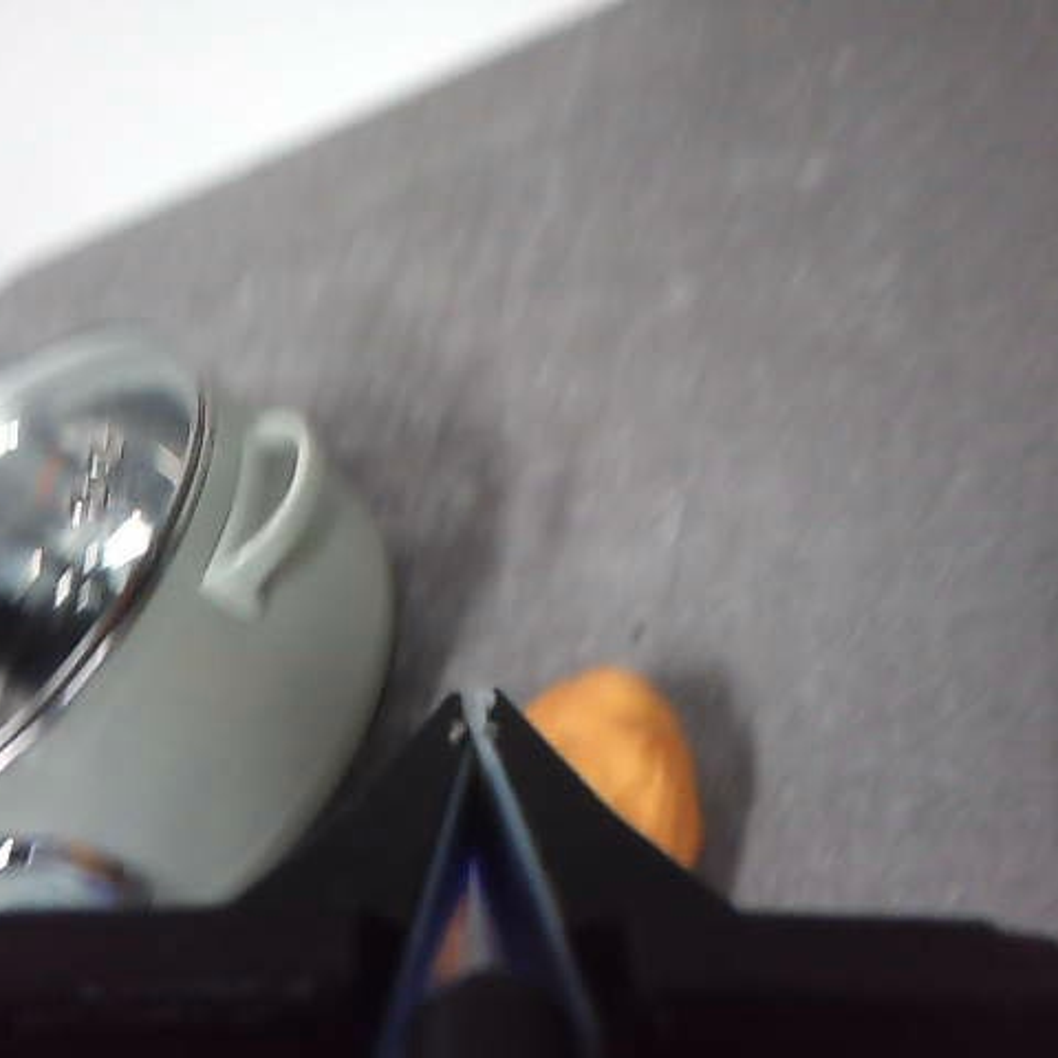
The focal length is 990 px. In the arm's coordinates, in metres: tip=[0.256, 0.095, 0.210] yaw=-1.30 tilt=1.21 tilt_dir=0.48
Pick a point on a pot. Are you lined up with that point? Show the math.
Pot: pixel (197, 664)
Where the gripper would land, going straight down: below the image
Gap right in the image: about -0.151 m
Gap up in the image: about 0.121 m
Image right, in the arm's axes = (cos(yaw), sin(yaw)) = (cos(-1.30), sin(-1.30)) = (0.267, -0.964)
Image up, in the arm's axes = (-sin(yaw), cos(yaw)) = (0.964, 0.267)
Move = gap right * image right + gap up * image up = -0.151 * (0.267, -0.964) + 0.121 * (0.964, 0.267) = (0.076, 0.178) m
Target = tip + move = (0.256, 0.095) + (0.076, 0.178) = (0.332, 0.273) m
Distance to move = sqrt(0.076^2 + 0.178^2) = 0.194 m
Lined up (within 0.02 m)? 0.194 >= 0.02, so no
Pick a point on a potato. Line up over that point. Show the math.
Potato: pixel (624, 761)
Where the gripper would land, going straight down: below the image
Gap right in the image: about -0.028 m
Gap up in the image: about 0.080 m
Image right, in the arm's axes = (cos(yaw), sin(yaw)) = (cos(-1.30), sin(-1.30)) = (0.267, -0.964)
Image up, in the arm's axes = (-sin(yaw), cos(yaw)) = (0.964, 0.267)
Move = gap right * image right + gap up * image up = -0.028 * (0.267, -0.964) + 0.080 * (0.964, 0.267) = (0.070, 0.048) m
Target = tip + move = (0.256, 0.095) + (0.070, 0.048) = (0.326, 0.143) m
Distance to move = sqrt(0.070^2 + 0.048^2) = 0.085 m
Lined up already (within 0.02 m)? 0.085 >= 0.02, so no
